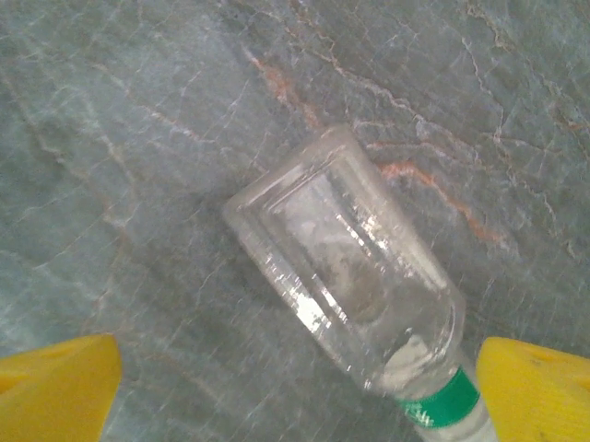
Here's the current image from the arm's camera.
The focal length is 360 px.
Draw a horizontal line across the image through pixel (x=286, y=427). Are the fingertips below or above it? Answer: Above
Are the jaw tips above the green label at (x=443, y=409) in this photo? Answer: Yes
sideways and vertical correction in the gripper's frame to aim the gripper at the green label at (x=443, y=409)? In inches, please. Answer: Right 2.4 in and down 2.7 in
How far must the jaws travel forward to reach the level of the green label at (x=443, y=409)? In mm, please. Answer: Roughly 33 mm
